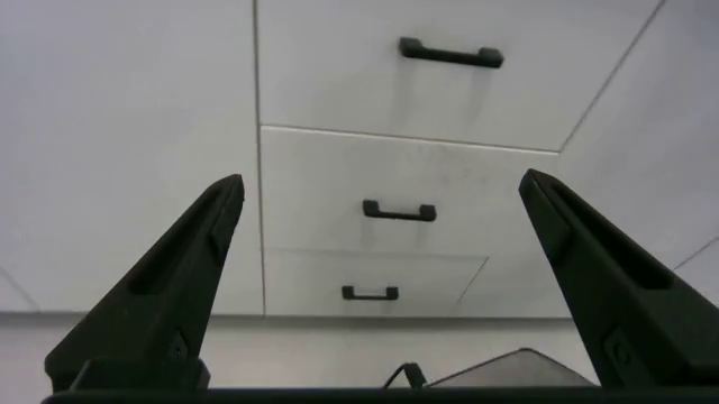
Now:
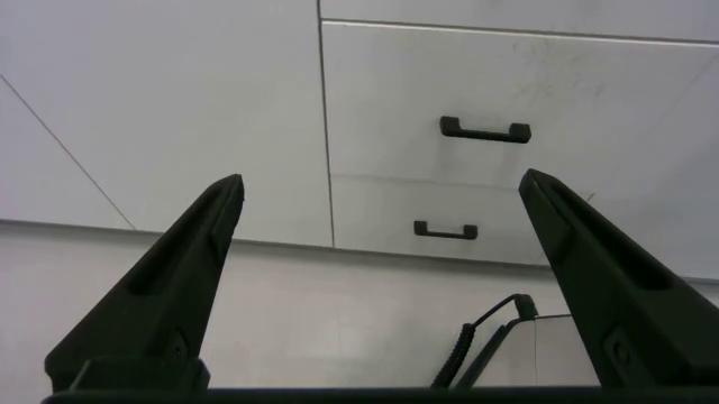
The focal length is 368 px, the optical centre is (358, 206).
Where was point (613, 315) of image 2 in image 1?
on the gripper
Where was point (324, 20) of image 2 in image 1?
[263, 125]
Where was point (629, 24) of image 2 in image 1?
[498, 138]
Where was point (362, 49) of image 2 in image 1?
[295, 149]
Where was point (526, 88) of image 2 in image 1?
[429, 179]
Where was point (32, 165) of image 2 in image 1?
out of view
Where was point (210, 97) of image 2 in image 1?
[147, 183]
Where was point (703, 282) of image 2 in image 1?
hidden
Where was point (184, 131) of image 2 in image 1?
[115, 213]
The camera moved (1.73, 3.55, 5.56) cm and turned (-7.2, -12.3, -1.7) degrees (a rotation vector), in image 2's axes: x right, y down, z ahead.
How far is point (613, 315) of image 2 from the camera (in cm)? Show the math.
In image 1: it moves with the camera, so can't triangulate
Depth ≈ 8.3 cm
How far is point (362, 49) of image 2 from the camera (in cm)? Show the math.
In image 1: (295, 149)
Lens distortion: small
Corrected for the turn = (295, 149) rotated by (7.2, 12.3, 1.7) degrees = (377, 101)
Shift in y = 101 - 49 = 52 px
Pixels from centre = 101 - 206 = -105 px
Depth = (focal length · move down - pixels from centre · move ahead) / shift = (368 · 3.55 - (-105) · 5.56) / 52 = (1306.4 - (-583.8)) / 52 = 1890.2 / 52 = 36.4 cm
